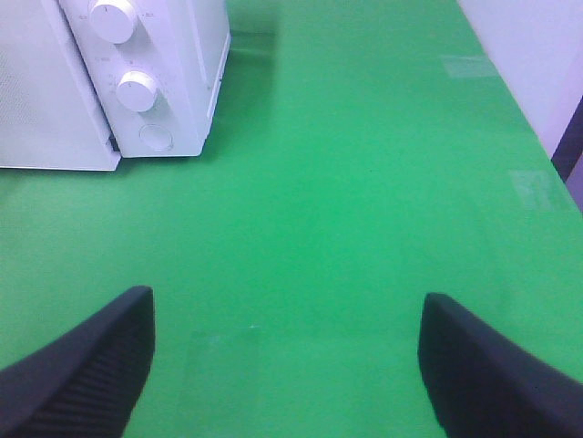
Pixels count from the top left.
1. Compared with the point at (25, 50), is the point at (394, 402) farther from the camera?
No
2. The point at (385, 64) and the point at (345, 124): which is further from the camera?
The point at (385, 64)
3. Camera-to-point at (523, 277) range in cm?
About 40.9 cm
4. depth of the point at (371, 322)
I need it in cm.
About 38.4 cm
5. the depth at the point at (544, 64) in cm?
About 54.3 cm
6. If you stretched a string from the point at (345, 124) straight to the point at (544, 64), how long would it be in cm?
About 24.1 cm
